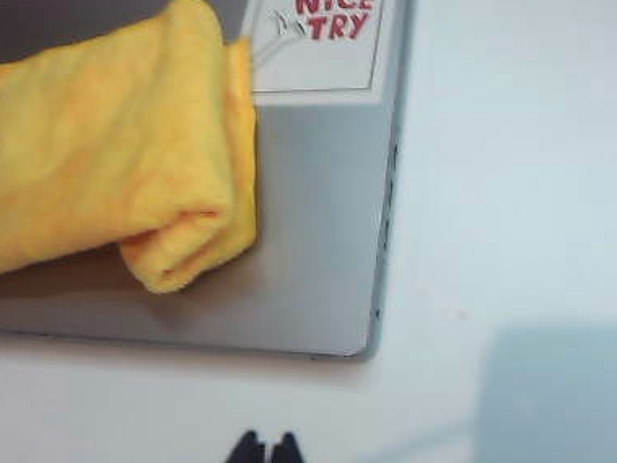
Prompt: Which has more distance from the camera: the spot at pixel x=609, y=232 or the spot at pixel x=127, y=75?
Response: The spot at pixel x=127, y=75

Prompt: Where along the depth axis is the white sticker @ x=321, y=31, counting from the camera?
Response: Approx. 0.409 meters

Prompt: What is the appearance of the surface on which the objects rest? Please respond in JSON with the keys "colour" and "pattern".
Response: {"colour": "white", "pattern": "plain"}

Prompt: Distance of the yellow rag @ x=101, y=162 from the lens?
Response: Approx. 0.368 meters

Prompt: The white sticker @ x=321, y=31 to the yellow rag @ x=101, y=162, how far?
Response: Approx. 0.140 meters

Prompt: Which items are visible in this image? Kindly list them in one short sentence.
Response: The image shows a yellow cloth, a grey laptop-like device, a white sticker with red lettering, and the dark tips of a gripper.

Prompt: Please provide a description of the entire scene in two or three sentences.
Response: A folded yellow cloth lies on top of a flat grey device that resembles a closed laptop. A white sticker with red lettering is visible on the device, which rests on a pale surface. Dark gripper tips appear at the bottom edge of the image, and a blurred pale blue-grey area is visible at the lower right.

